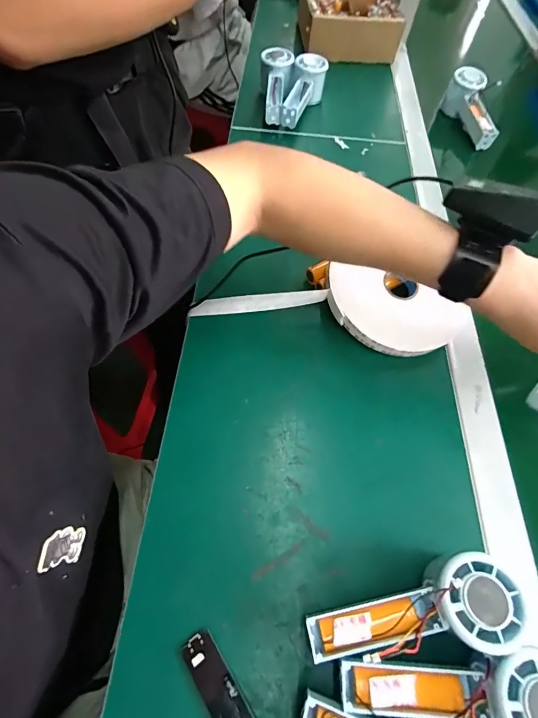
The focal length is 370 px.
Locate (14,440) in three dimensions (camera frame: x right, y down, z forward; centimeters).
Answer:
(-11.1, 3.5, 16.2)

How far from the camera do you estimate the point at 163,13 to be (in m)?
0.283

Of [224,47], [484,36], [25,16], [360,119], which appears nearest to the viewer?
[25,16]

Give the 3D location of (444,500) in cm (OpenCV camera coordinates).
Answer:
(16.4, 13.2, 34.5)

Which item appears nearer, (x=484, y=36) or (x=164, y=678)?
(x=164, y=678)

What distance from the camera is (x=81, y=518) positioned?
245 millimetres

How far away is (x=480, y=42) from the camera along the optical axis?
1.305m

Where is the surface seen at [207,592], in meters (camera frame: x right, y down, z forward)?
(-0.049, 0.188, 0.302)

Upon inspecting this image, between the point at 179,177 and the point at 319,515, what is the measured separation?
0.971ft

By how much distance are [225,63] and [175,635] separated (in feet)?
4.394

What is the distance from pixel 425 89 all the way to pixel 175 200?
2315mm

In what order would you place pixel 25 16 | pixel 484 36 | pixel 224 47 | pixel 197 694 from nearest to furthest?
pixel 25 16 < pixel 197 694 < pixel 224 47 < pixel 484 36

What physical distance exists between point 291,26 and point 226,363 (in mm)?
853

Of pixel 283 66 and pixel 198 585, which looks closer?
pixel 198 585

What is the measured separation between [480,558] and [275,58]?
29.42 inches

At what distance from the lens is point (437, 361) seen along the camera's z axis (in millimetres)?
407

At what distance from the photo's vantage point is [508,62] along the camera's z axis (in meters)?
1.239

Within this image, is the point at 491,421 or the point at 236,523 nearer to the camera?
the point at 236,523

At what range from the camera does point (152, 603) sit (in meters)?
0.299

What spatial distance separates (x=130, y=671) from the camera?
0.279 meters

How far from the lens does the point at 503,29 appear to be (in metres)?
1.230

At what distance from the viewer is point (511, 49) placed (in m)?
1.225

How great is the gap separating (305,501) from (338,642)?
0.334ft
